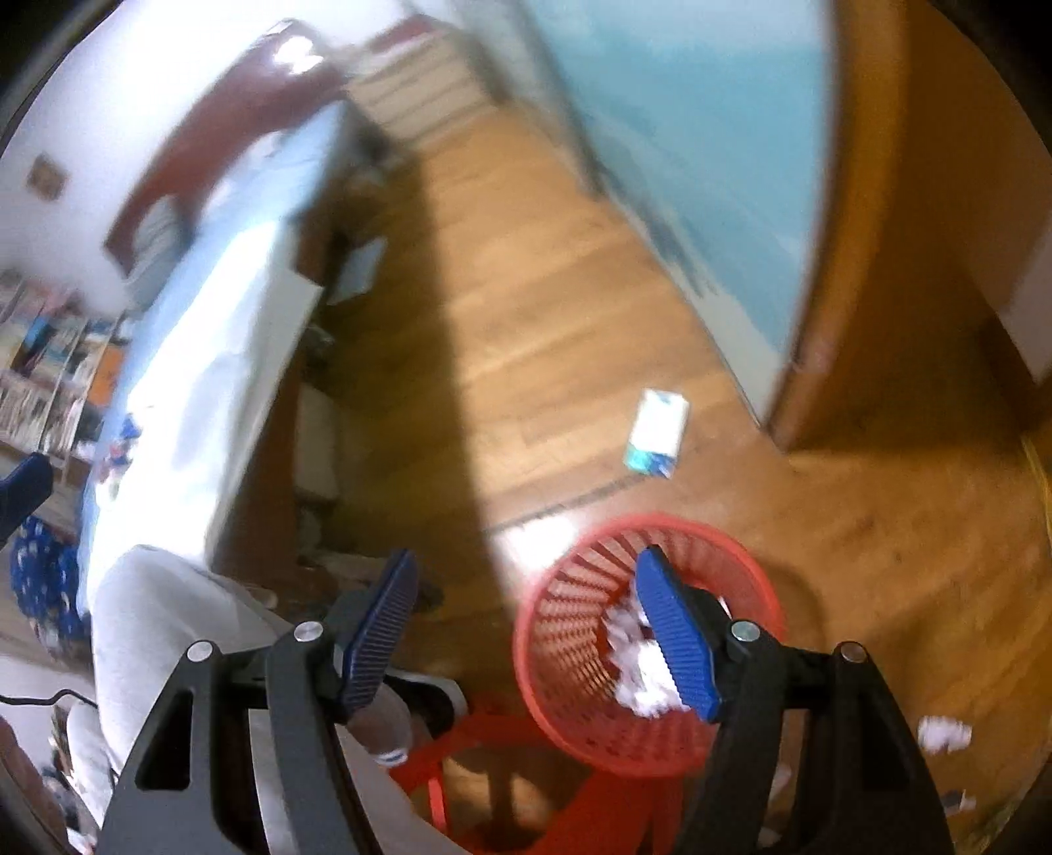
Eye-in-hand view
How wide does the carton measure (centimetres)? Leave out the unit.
9.3
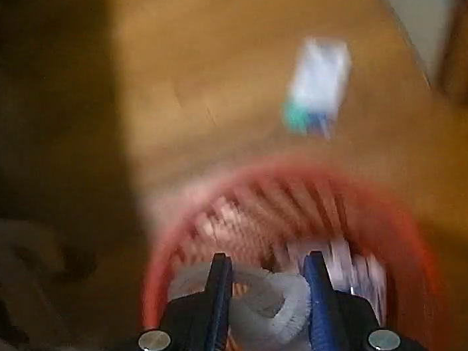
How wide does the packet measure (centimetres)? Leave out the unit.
9.2
